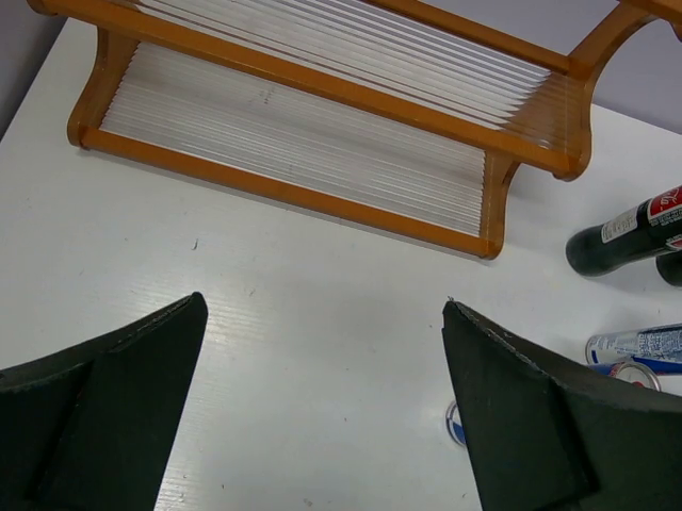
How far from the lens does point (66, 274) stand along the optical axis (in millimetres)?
410

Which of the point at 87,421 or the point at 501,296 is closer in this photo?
the point at 87,421

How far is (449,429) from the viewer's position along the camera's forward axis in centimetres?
45.0

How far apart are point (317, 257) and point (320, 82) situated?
0.631 ft

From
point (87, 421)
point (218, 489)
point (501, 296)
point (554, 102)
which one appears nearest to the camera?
point (87, 421)

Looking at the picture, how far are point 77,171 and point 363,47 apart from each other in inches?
13.46

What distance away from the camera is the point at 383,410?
44.3cm

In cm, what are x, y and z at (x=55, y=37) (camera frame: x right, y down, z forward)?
(-33.6, -26.1, 48.9)

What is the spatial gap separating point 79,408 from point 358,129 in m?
0.505

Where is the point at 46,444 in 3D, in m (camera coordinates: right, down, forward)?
(-0.050, 0.032, 0.071)

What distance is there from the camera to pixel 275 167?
49.4 centimetres

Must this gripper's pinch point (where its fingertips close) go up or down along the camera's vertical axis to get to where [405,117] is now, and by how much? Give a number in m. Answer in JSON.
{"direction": "up", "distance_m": 0.141}

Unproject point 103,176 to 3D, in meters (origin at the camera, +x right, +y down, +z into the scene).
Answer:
(-0.254, -0.089, 0.447)

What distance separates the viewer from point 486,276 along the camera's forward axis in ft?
1.709

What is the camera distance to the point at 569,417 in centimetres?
6.8

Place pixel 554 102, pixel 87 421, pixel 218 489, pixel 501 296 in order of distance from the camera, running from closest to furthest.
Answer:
pixel 87 421 < pixel 218 489 < pixel 554 102 < pixel 501 296

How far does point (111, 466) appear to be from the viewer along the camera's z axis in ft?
0.297

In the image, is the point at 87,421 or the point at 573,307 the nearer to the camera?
the point at 87,421

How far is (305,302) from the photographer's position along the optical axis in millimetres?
457

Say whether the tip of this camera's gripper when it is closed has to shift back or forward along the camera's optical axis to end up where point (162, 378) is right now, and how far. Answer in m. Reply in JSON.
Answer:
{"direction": "back", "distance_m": 0.034}

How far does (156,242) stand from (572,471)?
44.2cm

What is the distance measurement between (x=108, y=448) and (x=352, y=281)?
1.294ft

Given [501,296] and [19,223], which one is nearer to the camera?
[19,223]

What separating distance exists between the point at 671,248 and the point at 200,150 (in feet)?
1.737

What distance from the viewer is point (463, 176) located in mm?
554

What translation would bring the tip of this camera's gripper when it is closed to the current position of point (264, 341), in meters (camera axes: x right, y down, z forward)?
(-0.072, 0.069, 0.286)

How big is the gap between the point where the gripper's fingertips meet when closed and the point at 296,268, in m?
0.320
